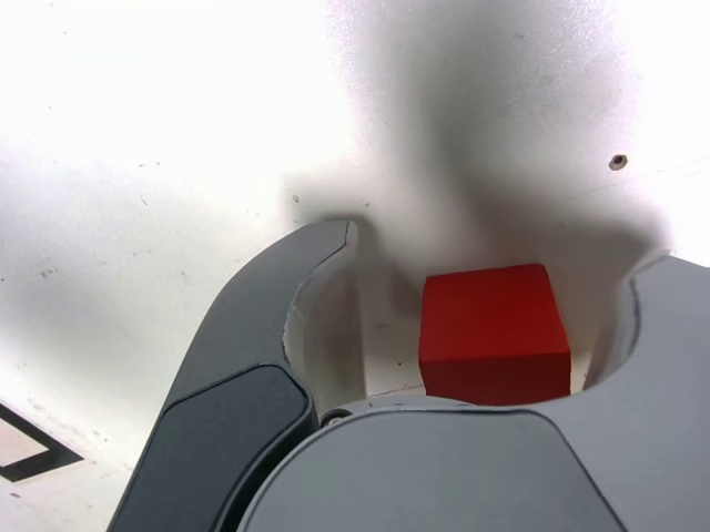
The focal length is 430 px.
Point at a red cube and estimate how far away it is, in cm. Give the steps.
Position in the image: (494, 334)
Edges: (419, 346), (565, 329)
Size in pixels = √((565 - 419)² + (346 - 329)²) = 147 px
Real size ≈ 3.9 cm
Depth = focal length × real size / size in pixels = 430 × 3.9 / 147 = 11.4 cm
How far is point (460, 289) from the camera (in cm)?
14.1
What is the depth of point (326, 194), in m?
0.142
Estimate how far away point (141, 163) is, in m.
0.147
